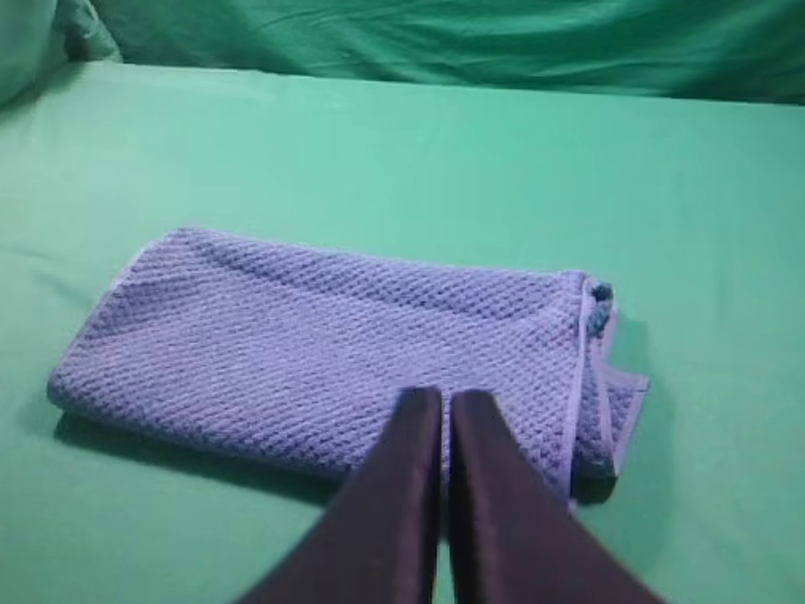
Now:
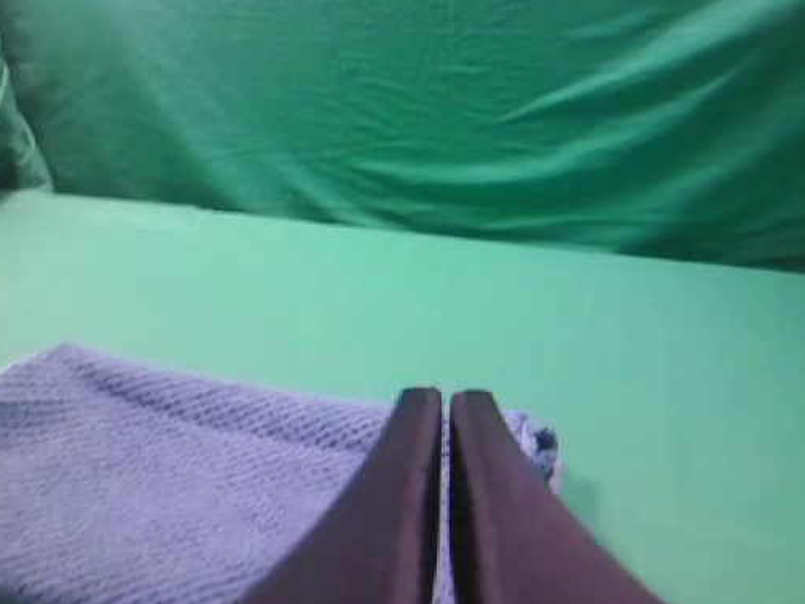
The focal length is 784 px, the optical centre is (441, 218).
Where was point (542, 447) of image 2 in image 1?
[599, 299]
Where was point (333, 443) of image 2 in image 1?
[423, 303]
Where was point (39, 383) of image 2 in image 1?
[170, 263]
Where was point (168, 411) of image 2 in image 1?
[280, 280]
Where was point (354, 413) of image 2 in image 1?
[437, 276]
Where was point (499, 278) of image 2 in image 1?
[553, 130]
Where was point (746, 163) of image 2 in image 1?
[793, 1]
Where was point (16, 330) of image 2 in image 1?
[129, 207]
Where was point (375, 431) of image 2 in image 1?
[457, 290]
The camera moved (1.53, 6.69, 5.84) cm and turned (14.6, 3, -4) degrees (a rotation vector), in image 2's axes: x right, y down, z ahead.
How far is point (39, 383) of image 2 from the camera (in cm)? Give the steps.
In image 1: (170, 263)
Lens distortion: small
With the camera's turn undone = (170, 263) rotated by (-14.6, -3, 4) degrees = (99, 452)
Disparity in y = 452 - 383 = 69 px
Pixels from centre = 452 - 218 = 234 px
Depth = (focal length · move down - pixels from centre · move ahead) / disparity = (784 · 6.69 - 234 · 5.84) / 69 = (5244.96 - 1366.56) / 69 = 3878.4 / 69 = 56.2 cm
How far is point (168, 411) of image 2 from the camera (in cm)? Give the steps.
In image 1: (280, 280)
Lens distortion: small
With the camera's turn undone = (280, 280) rotated by (-14.6, -3, 4) degrees = (215, 478)
Disparity in y = 478 - 411 = 67 px
Pixels from centre = 478 - 218 = 260 px
Depth = (focal length · move down - pixels from centre · move ahead) / disparity = (784 · 6.69 - 260 · 5.84) / 67 = (5244.96 - 1518.4) / 67 = 3726.56 / 67 = 55.6 cm
